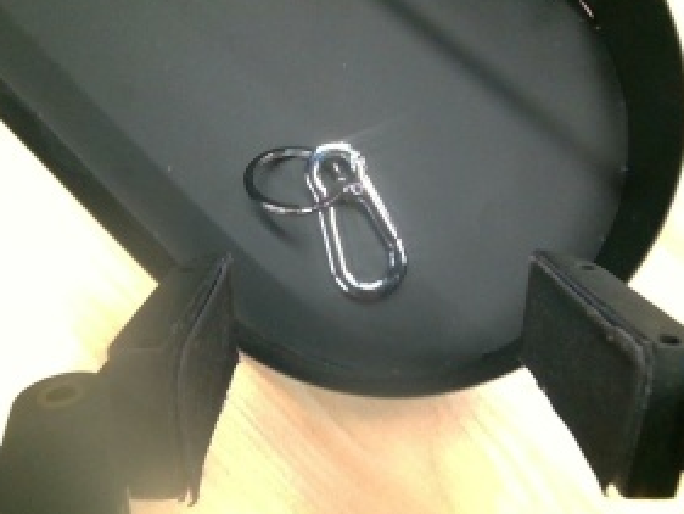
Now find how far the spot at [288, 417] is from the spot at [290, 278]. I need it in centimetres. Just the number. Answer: 4.3
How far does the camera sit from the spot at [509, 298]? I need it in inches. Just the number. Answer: 6.5
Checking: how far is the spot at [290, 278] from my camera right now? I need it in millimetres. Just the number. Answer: 166
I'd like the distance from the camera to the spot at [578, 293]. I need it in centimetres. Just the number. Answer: 8.6
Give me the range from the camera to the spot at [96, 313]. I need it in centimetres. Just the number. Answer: 16.7
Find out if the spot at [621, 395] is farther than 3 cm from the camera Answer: yes
